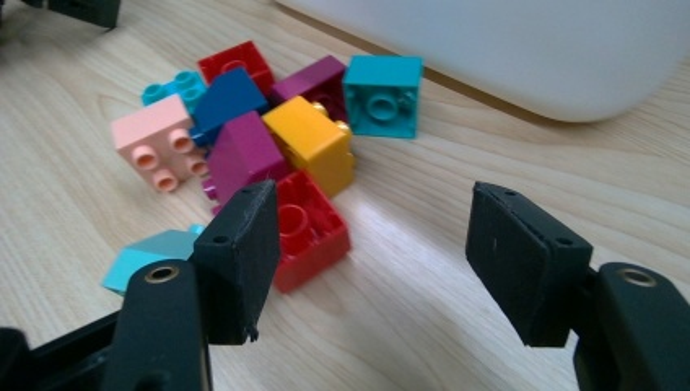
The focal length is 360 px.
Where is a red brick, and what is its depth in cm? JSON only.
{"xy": [314, 233], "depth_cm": 13.0}
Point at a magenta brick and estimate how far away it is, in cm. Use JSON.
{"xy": [243, 155], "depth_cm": 13.1}
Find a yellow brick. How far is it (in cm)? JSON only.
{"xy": [314, 142], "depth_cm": 13.1}
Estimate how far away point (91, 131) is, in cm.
19.8
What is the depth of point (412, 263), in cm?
13.3
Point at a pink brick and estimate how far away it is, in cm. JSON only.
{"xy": [153, 142], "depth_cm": 14.7}
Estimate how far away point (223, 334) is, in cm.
7.0
